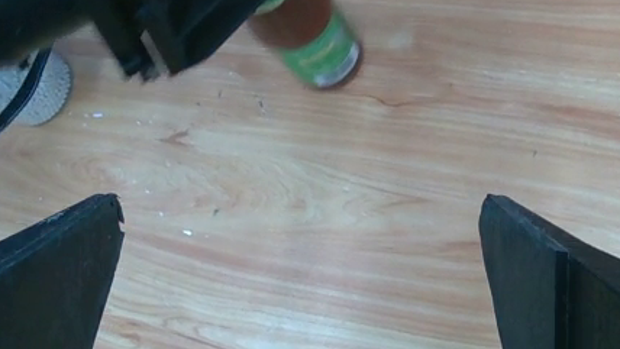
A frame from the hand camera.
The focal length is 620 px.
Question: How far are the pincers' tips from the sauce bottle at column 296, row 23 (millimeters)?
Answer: About 205 mm.

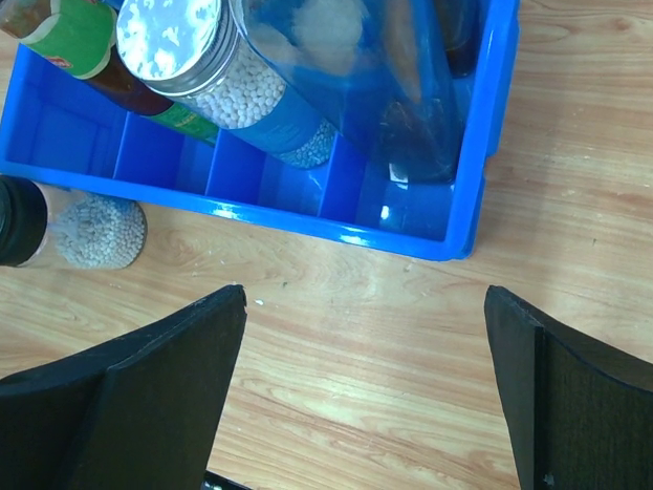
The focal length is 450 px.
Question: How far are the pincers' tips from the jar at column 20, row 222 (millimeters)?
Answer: About 266 mm.

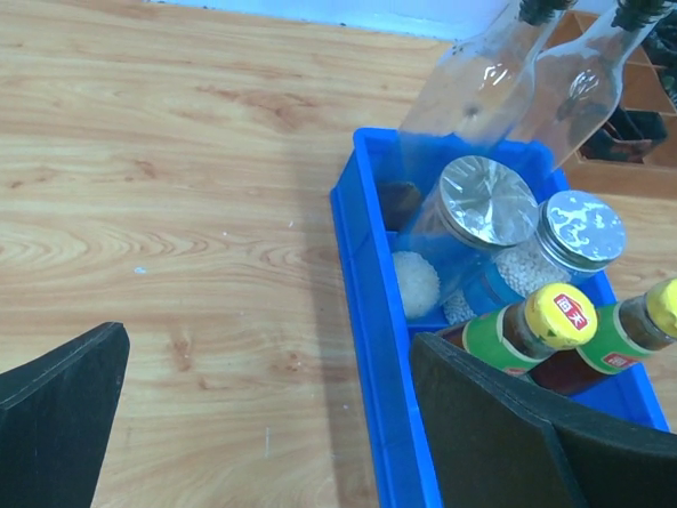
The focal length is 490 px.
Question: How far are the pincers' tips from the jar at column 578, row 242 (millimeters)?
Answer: About 262 mm.

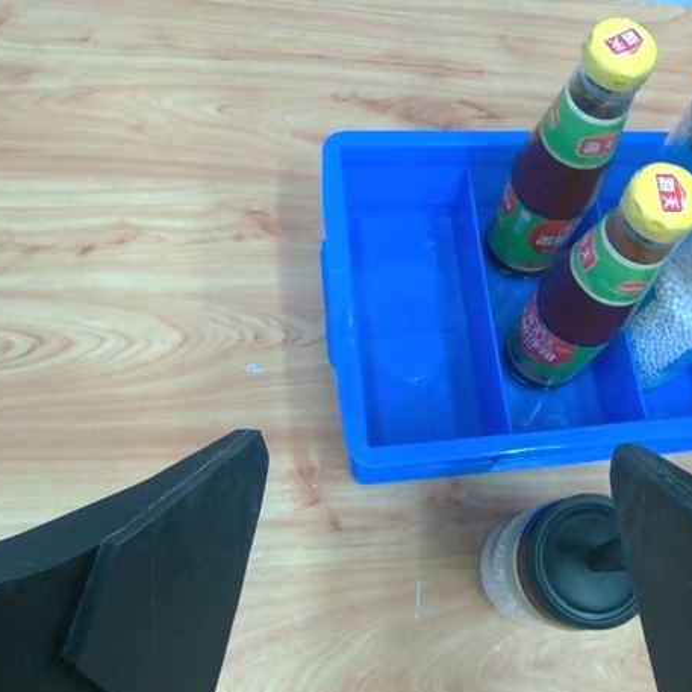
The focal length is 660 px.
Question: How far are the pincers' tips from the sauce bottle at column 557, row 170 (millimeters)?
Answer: About 243 mm.

